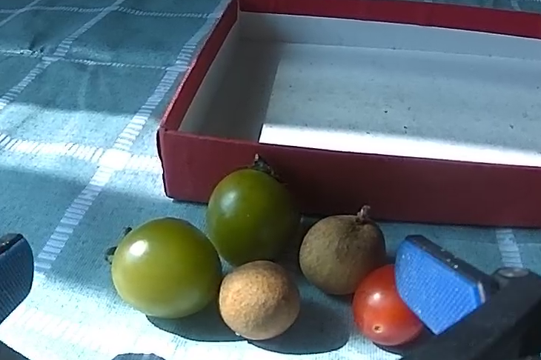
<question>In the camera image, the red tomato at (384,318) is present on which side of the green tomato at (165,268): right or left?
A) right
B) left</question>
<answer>A</answer>
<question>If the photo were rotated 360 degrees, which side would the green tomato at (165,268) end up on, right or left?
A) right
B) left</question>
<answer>B</answer>
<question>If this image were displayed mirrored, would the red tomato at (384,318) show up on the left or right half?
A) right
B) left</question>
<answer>B</answer>
